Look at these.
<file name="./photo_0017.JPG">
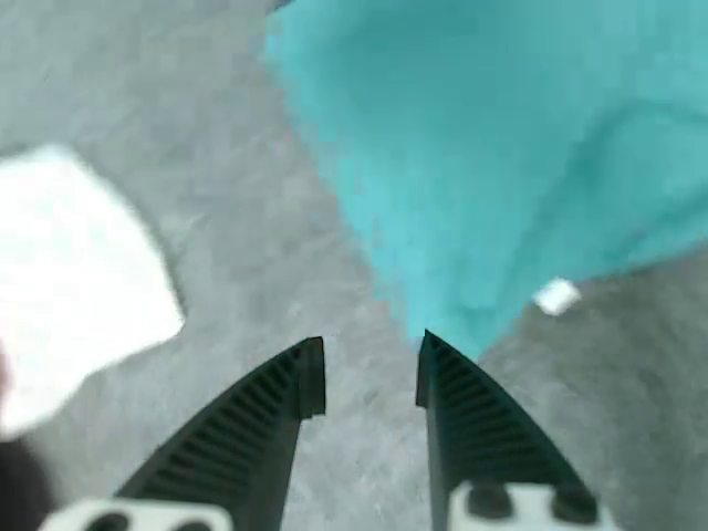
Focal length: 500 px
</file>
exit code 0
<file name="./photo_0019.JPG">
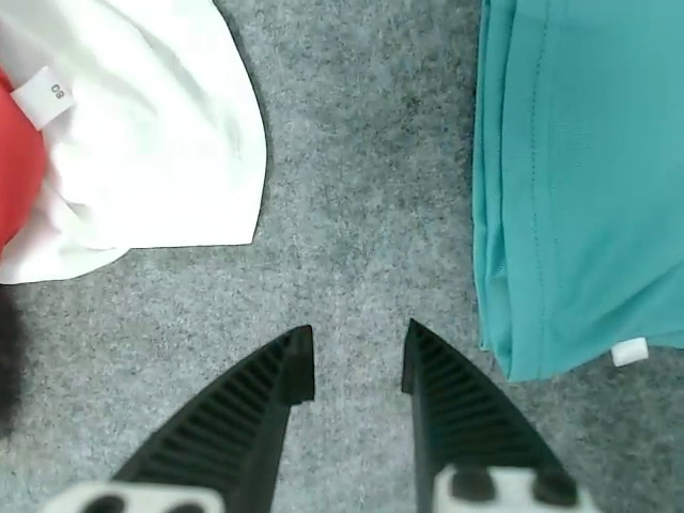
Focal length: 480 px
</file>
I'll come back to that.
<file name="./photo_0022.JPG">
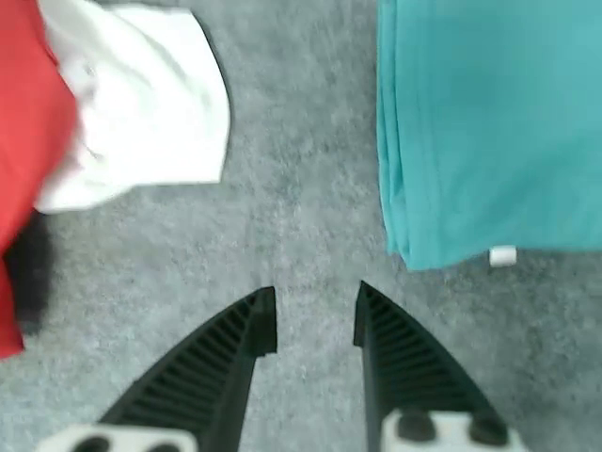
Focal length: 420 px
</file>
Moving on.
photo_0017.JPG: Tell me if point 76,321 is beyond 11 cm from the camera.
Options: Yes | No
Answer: Yes
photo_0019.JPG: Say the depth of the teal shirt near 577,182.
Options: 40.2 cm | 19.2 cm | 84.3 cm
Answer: 19.2 cm
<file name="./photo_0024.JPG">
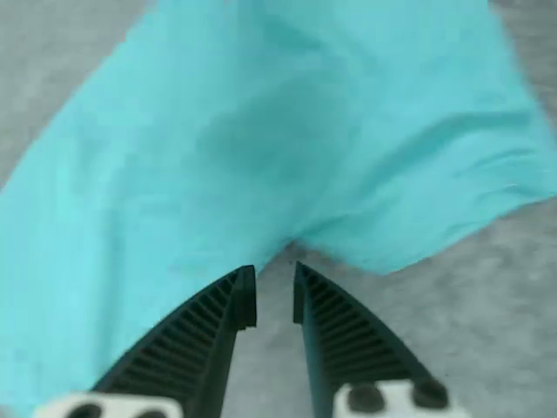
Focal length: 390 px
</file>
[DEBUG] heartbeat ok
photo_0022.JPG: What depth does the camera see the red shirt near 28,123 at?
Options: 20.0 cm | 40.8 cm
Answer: 20.0 cm
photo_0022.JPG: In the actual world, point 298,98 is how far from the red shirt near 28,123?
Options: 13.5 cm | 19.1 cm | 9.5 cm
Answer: 13.5 cm
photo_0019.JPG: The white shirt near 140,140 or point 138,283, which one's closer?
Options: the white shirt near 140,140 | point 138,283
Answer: the white shirt near 140,140
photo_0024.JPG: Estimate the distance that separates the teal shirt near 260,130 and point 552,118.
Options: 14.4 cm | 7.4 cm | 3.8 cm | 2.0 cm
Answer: 14.4 cm
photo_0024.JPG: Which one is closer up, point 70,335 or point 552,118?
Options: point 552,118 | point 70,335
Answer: point 552,118
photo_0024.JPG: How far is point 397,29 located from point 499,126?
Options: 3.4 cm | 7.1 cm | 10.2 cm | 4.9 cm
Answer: 7.1 cm
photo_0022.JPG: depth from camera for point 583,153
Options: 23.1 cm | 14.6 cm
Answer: 23.1 cm
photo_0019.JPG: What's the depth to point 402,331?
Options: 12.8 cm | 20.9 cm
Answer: 20.9 cm
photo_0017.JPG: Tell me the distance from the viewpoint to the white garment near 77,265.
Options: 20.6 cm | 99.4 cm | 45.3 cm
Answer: 20.6 cm
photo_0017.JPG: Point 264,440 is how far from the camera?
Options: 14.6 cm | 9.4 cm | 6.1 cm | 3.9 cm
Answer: 9.4 cm
